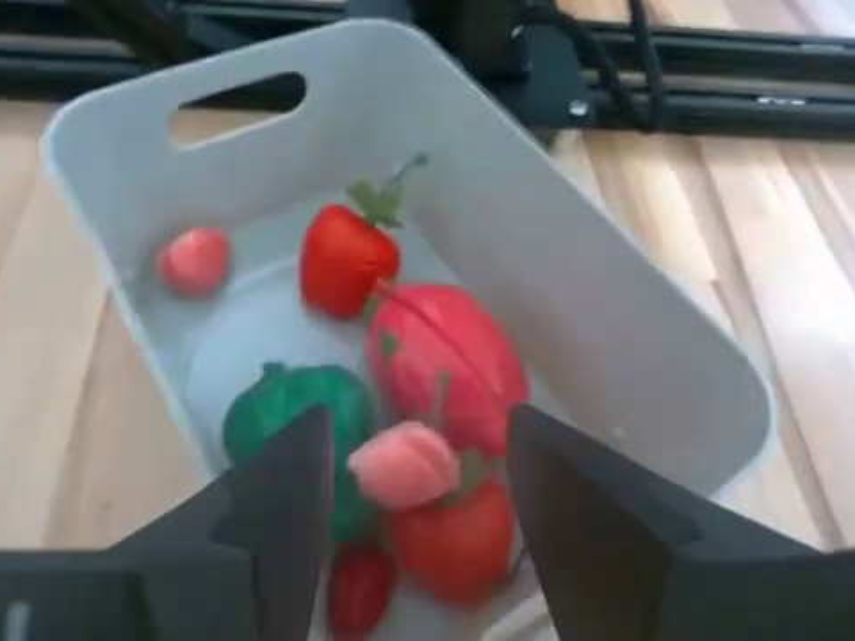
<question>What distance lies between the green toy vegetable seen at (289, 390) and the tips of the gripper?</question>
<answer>Around 7.3 cm, I'd say.</answer>
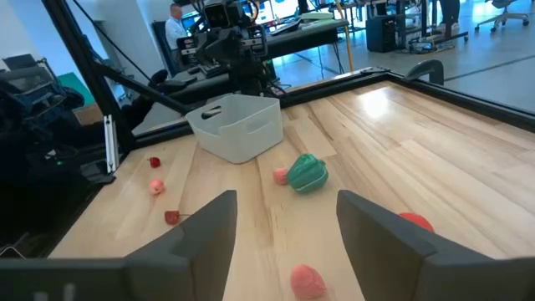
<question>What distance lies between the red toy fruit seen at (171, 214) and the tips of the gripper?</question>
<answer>Around 33.2 cm, I'd say.</answer>
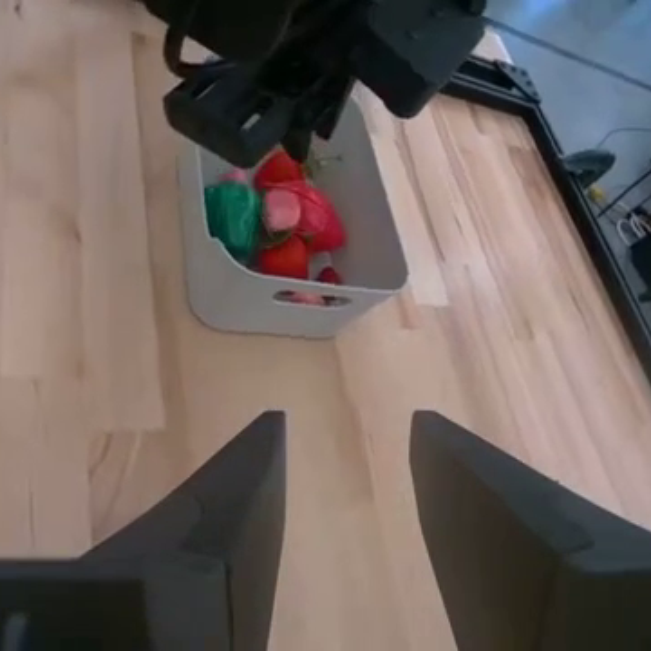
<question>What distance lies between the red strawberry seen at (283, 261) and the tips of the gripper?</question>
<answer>Around 32.3 cm, I'd say.</answer>
